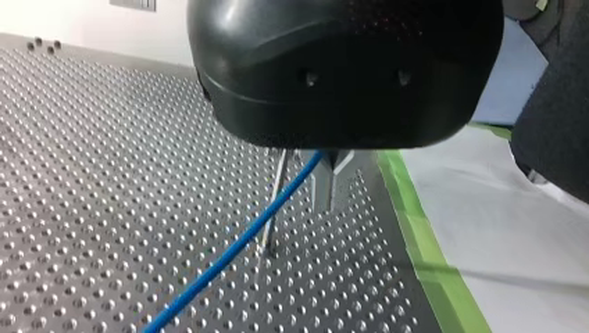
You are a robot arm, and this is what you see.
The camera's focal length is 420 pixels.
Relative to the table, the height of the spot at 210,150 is 0.000 m.
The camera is 0.276 m above the table.
